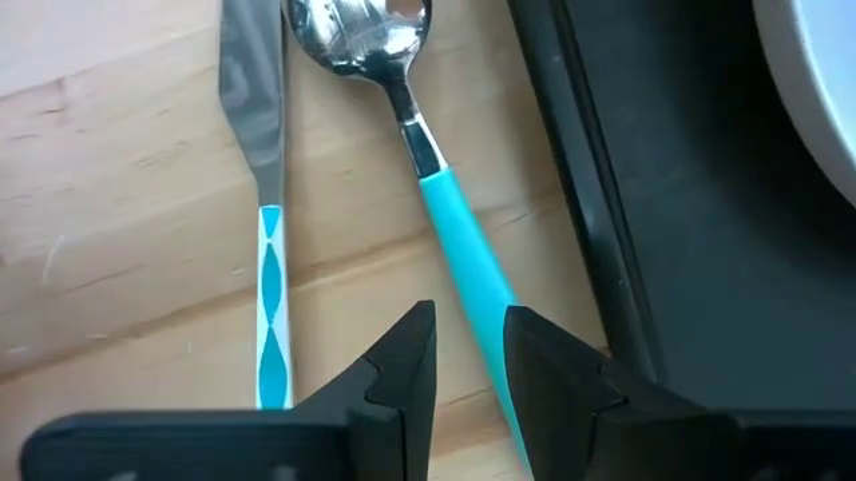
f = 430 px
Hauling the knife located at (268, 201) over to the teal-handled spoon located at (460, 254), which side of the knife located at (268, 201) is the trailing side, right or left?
left
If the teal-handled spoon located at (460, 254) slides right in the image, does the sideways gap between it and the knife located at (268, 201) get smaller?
no
